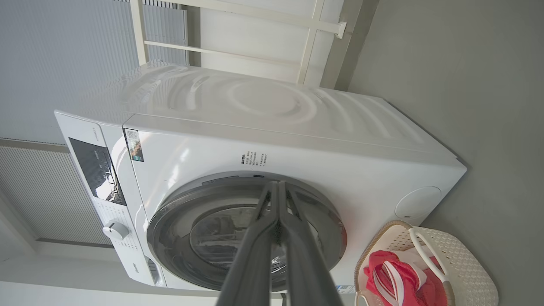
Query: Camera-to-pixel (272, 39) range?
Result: I'd estimate 1039 millimetres.
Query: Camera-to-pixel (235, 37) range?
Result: I'd estimate 1024 millimetres.
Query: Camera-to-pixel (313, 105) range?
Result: I'd estimate 522 millimetres.
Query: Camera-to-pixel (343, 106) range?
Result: I'd estimate 552 millimetres.
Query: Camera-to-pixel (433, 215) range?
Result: I'd estimate 502 millimetres.
